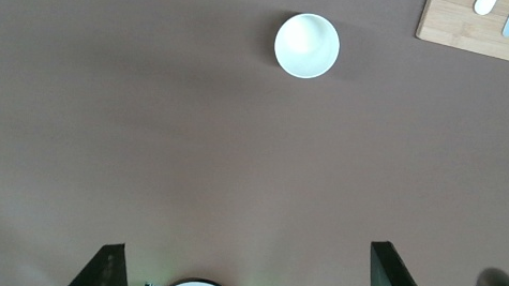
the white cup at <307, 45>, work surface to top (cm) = 6.0
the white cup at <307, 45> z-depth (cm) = 56.2
